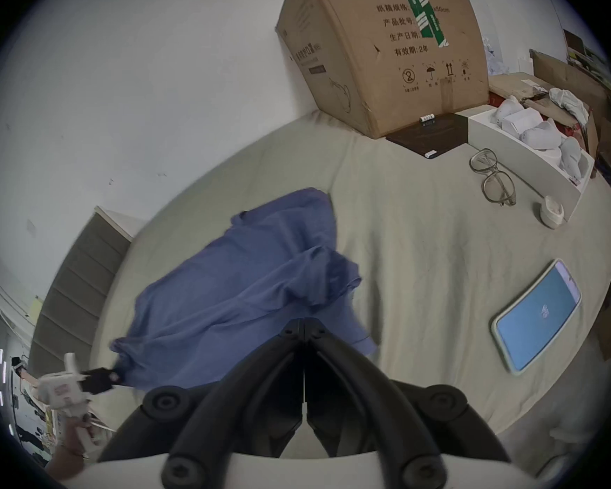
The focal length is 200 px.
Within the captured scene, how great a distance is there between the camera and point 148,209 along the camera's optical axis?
1025 mm

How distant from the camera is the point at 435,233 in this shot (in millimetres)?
237

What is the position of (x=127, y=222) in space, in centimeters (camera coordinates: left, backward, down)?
(126.1, -103.2, -14.6)

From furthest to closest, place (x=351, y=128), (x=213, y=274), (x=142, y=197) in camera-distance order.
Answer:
(x=142, y=197) → (x=351, y=128) → (x=213, y=274)

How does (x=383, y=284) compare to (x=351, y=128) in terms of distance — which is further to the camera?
(x=351, y=128)

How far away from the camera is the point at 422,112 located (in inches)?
16.11

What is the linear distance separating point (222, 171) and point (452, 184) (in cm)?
87.5

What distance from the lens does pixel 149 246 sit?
0.724m

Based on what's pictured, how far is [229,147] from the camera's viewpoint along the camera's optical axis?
92.7cm

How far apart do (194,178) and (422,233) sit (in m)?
1.152

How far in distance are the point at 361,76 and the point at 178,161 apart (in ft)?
3.301

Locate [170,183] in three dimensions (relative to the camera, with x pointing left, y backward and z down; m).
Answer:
(0.801, -0.966, -0.355)

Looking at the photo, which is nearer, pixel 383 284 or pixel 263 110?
pixel 383 284

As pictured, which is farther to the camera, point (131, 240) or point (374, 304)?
point (131, 240)

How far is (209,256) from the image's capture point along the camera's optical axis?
0.409 meters

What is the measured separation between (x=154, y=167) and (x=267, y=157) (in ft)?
2.514

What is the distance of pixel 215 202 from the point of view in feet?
2.015

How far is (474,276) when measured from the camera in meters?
0.179

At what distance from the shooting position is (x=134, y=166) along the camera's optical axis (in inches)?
32.08

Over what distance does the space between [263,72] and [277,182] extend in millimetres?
689

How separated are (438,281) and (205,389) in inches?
9.57

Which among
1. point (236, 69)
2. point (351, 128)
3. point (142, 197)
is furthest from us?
point (142, 197)

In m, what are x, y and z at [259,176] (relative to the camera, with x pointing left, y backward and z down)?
(0.140, -0.580, -0.208)
